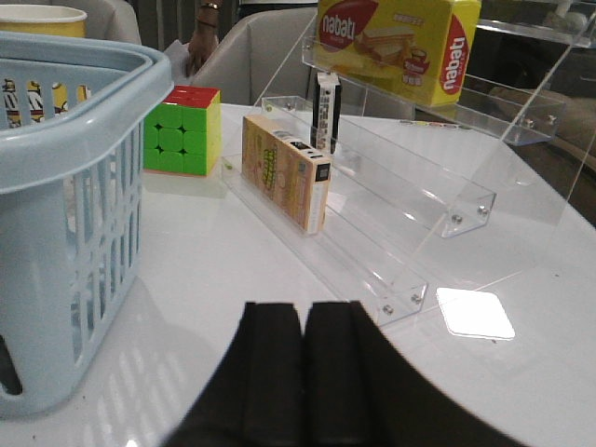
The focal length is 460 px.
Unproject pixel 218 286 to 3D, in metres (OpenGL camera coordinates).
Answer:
(-0.068, -0.065, -0.406)

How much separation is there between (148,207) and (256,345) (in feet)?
1.496

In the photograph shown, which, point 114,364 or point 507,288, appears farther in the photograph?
point 507,288

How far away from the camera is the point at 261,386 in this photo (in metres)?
0.081

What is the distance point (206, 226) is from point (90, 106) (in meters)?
0.278

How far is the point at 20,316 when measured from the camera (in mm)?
230

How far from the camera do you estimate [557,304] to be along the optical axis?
0.427 meters

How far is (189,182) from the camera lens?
57.8 cm

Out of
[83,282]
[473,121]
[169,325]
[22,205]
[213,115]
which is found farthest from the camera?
[213,115]

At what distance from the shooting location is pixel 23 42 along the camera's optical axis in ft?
1.130

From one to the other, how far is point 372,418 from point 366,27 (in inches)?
18.02

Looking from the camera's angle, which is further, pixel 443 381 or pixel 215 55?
pixel 215 55

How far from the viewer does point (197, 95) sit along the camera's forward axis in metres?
0.592

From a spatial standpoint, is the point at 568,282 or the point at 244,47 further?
the point at 244,47

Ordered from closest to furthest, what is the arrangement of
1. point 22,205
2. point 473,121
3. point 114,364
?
point 22,205, point 114,364, point 473,121

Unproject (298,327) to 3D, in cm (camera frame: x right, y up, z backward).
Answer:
(0.1, -2.5, -9.9)

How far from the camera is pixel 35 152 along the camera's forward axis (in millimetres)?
178

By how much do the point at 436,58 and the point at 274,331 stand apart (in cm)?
37.4

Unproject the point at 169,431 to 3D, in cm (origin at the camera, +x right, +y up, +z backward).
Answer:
(-7.6, -13.4, -28.2)

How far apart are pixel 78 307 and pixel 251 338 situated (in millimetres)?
213

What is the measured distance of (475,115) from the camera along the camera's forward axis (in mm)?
417

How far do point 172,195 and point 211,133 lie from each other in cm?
10.1

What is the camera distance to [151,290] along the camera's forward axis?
39.4cm
